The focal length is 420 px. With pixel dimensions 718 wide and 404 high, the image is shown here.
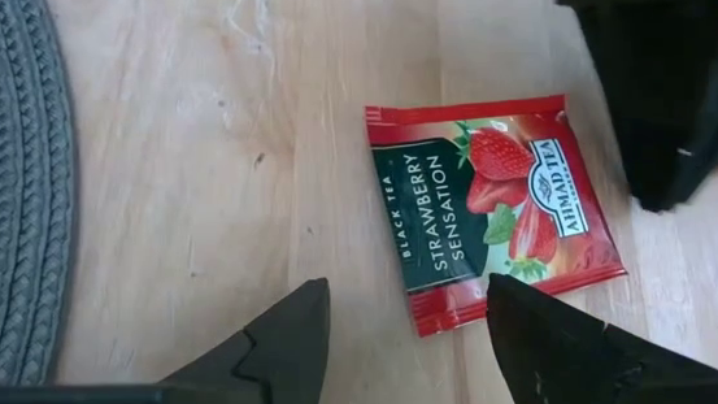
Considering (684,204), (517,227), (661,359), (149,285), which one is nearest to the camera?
(661,359)

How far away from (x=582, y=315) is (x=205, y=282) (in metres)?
0.081

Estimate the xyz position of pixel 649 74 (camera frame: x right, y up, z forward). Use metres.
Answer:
(0.086, 0.038, 0.123)

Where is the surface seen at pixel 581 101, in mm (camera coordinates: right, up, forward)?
(80, 36, 150)

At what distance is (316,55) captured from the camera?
125mm

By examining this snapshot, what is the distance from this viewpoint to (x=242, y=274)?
0.335ft

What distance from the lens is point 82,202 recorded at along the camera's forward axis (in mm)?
97

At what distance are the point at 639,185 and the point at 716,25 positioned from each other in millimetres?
53

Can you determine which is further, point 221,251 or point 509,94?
point 509,94

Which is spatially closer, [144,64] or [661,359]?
[661,359]

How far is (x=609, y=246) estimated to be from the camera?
135 mm

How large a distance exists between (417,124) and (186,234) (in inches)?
2.84

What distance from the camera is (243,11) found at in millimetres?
123

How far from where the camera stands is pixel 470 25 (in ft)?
0.476

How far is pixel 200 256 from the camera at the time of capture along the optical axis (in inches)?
3.97

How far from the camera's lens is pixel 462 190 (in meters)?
0.125

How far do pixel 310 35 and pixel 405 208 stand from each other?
5.9cm

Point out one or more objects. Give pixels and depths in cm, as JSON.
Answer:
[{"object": "red strawberry sachet", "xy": [492, 209], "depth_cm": 12.6}]
